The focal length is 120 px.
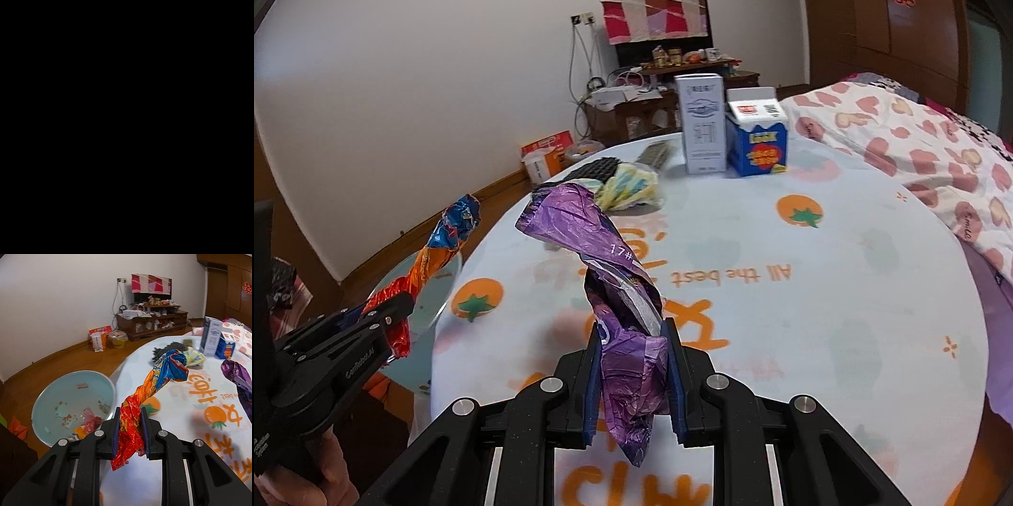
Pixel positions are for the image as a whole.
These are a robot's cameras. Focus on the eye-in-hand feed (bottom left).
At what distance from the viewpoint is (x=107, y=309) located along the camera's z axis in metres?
1.735

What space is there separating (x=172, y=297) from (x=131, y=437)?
3026mm

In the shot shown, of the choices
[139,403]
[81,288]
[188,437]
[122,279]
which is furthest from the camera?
[122,279]

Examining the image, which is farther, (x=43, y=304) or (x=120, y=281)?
(x=120, y=281)

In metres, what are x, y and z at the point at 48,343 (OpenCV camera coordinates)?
(-1.243, -0.588, 1.548)

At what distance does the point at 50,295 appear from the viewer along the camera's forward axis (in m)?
1.142

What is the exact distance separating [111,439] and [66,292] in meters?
1.968

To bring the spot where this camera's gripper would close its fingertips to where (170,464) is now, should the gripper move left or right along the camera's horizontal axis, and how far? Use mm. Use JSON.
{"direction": "right", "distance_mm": 19}

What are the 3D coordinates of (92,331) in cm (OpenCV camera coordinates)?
(-53.4, -76.9, 174.0)

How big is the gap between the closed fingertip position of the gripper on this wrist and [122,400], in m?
0.091

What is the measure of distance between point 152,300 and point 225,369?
2.024 m

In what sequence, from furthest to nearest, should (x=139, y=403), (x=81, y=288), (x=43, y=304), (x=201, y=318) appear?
(x=201, y=318), (x=81, y=288), (x=43, y=304), (x=139, y=403)

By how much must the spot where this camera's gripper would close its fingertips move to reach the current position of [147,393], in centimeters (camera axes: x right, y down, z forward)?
(2.1, -2.0, 0.5)

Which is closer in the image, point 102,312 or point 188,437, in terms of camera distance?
point 188,437

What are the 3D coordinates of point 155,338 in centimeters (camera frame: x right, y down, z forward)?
(48.5, -69.9, 188.4)

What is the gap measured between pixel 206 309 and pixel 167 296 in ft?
7.487

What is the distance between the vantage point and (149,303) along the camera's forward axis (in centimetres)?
166.8

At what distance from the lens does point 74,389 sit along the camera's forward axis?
13.64 inches

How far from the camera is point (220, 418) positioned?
17.1cm

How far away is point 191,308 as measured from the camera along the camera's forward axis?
2.629m

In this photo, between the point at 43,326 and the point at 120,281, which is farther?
the point at 120,281

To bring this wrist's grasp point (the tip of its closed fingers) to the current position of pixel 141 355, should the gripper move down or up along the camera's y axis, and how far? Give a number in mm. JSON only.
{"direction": "up", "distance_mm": 105}

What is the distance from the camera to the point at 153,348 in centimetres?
36.5

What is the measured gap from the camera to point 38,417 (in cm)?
23.3

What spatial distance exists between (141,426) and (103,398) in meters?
0.277

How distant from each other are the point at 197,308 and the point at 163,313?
82.40 inches

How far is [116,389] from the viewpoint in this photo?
25.0cm
